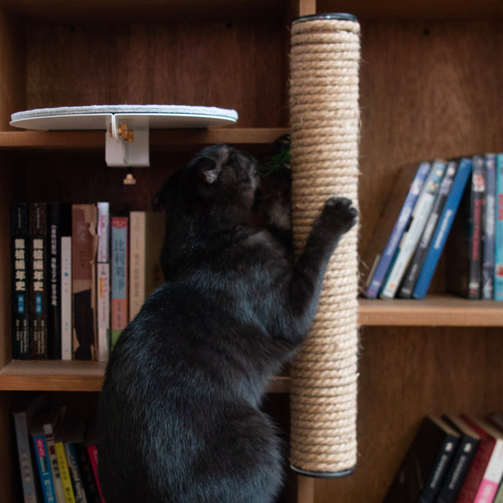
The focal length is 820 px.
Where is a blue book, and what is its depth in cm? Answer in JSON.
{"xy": [443, 228], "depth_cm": 106.9}
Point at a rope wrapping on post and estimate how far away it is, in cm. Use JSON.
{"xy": [308, 196], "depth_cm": 94.4}
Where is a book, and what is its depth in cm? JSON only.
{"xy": [102, 280], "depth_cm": 107.4}
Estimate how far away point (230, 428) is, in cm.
89.5
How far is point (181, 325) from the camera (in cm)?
91.8
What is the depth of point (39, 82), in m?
1.15
